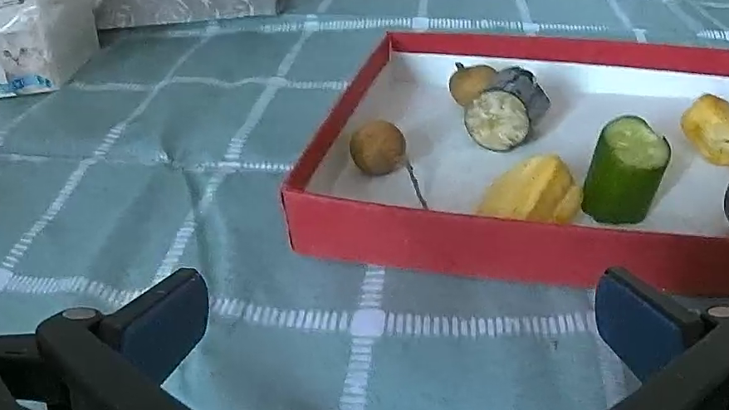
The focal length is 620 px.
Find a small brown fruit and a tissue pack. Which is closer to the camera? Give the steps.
Small brown fruit: at (379, 144), depth ≈ 30.1 cm
Tissue pack: at (24, 39), depth ≈ 39.5 cm
Comparison: 30.1 < 39.5
Closer to the camera: small brown fruit
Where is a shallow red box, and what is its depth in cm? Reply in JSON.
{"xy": [328, 226], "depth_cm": 24.7}
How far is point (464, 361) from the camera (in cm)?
21.0
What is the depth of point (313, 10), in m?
0.540
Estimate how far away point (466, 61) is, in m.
0.397
